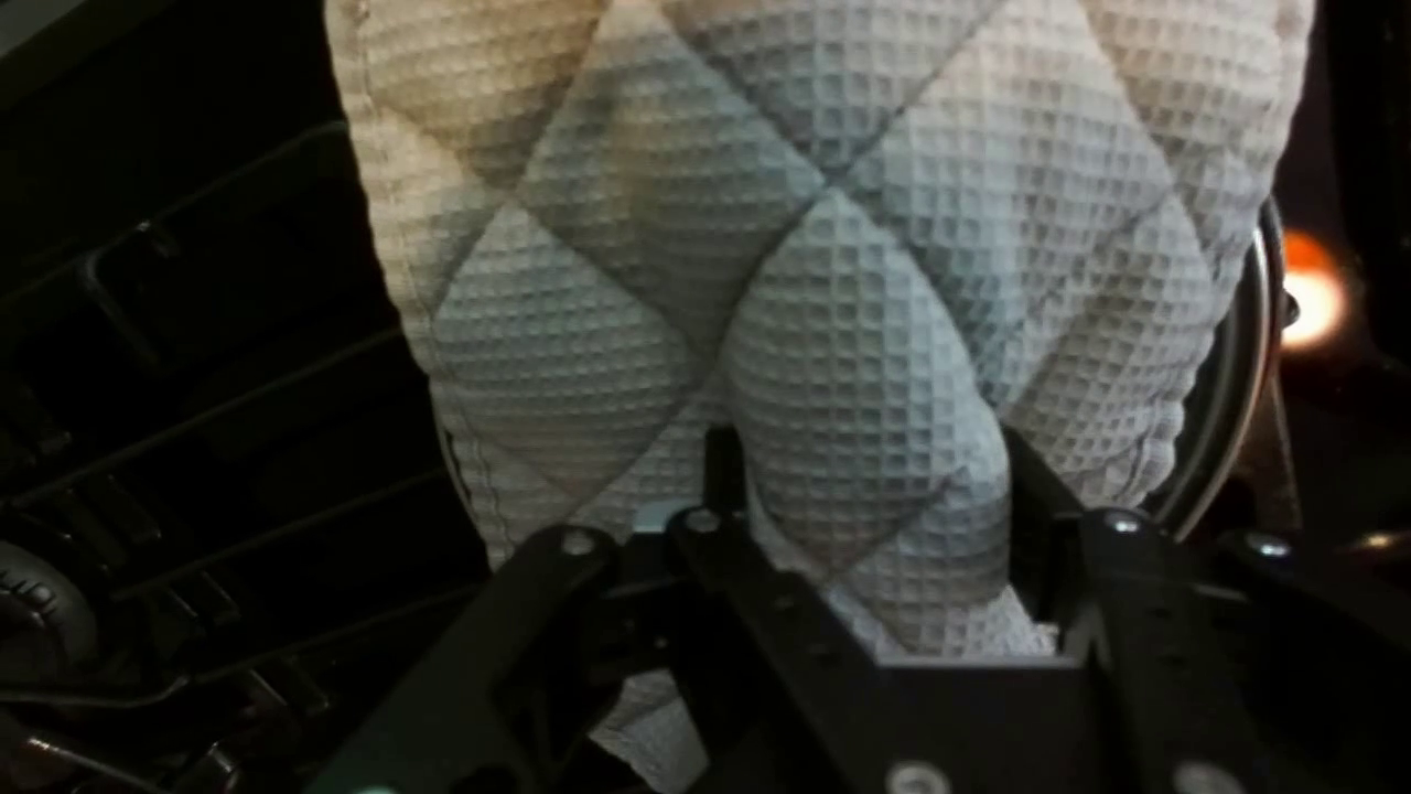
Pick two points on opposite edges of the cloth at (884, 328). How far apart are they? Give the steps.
Actual size ≈ 15.2 cm
Edges: (405, 328), (1213, 328)
Size in pixels = 1213 - 405 = 808 px
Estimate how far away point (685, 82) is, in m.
0.122
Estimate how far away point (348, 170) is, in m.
0.260
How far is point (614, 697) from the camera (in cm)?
12.2
